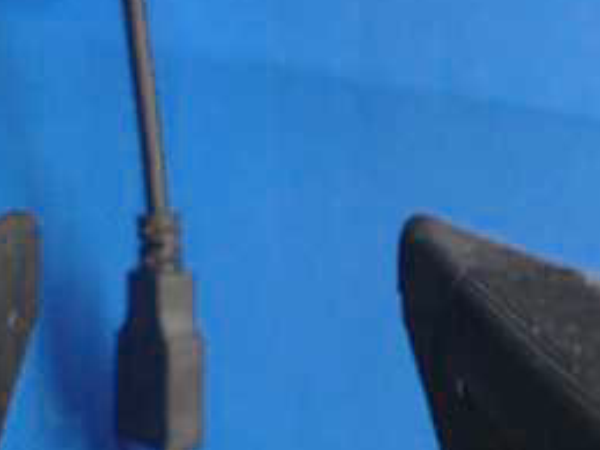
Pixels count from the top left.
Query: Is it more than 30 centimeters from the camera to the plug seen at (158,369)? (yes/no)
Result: no
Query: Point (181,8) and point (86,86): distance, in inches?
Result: ~0.9 inches
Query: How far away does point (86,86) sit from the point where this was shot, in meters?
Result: ~0.248 meters
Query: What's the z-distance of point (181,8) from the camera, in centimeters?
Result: ~25.7 centimeters
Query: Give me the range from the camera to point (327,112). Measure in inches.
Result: ~10.3 inches
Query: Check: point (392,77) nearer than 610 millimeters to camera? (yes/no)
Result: yes
